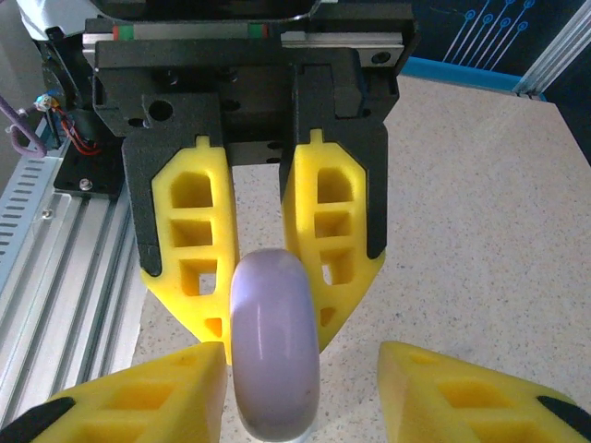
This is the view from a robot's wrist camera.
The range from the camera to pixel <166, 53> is 9.9 cm.
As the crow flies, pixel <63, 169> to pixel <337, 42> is 41.5 cm.
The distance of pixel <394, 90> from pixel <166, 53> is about 8.0 cm.
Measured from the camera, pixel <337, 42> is 11.6 cm away.
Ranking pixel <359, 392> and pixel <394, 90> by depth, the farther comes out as pixel <359, 392>.
